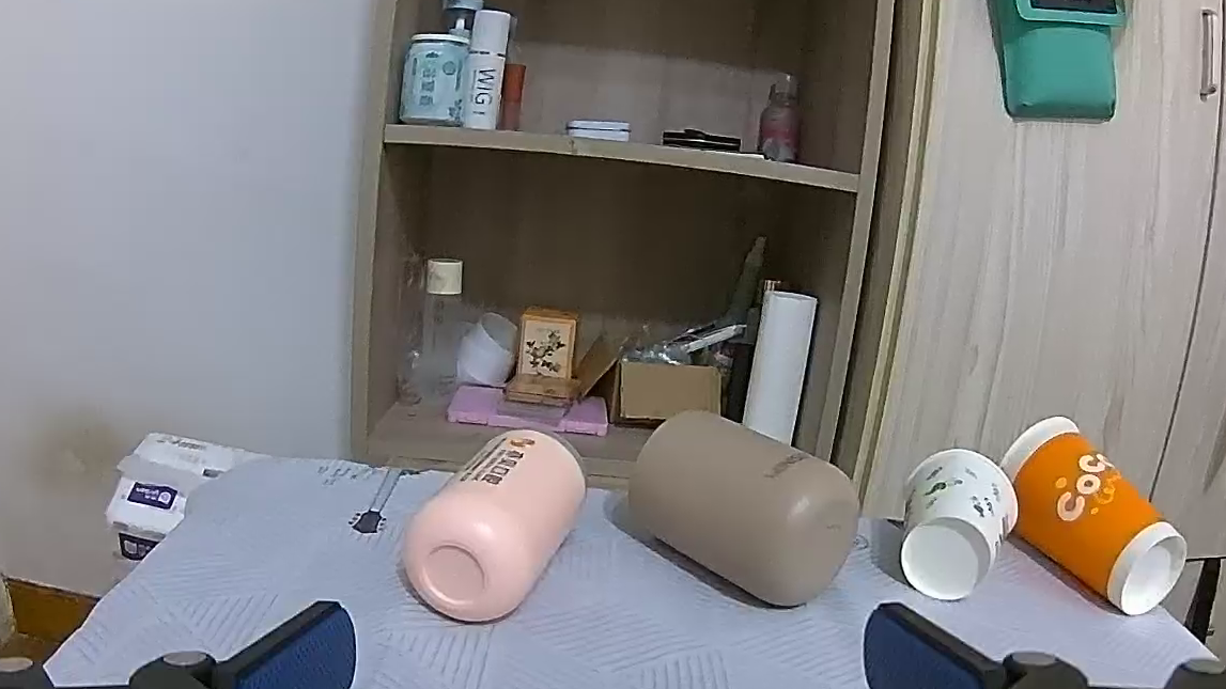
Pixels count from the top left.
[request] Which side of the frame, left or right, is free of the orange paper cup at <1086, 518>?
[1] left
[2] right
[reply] [1]
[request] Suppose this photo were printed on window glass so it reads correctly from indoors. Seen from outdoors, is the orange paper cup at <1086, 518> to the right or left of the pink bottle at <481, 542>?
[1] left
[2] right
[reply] [1]
